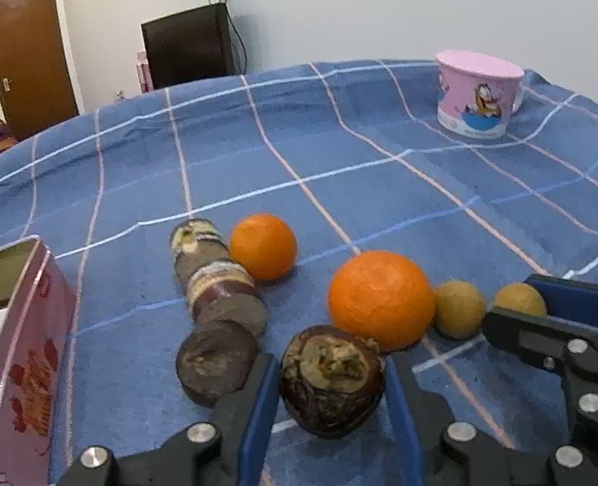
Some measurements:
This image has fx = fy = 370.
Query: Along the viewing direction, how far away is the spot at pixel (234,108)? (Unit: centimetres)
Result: About 37.8cm from the camera.
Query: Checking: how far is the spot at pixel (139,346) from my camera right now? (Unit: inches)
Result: The spot at pixel (139,346) sits about 6.7in away.
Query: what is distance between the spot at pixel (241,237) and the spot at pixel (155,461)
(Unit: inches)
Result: It's about 5.1in.
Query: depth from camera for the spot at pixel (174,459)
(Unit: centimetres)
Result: 6.7cm, roughly.
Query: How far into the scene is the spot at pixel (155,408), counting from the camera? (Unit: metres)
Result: 0.141m, roughly.
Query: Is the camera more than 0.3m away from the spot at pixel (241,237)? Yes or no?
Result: No
